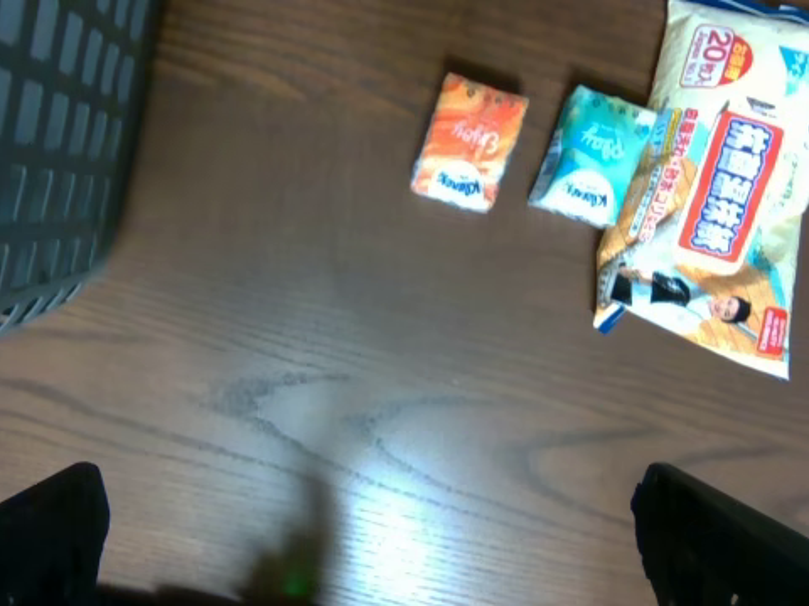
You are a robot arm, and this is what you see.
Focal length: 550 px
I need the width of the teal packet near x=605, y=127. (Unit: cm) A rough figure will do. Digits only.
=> 5
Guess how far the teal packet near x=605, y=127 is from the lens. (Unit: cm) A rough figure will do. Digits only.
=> 33
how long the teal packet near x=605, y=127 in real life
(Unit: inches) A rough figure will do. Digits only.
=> 3
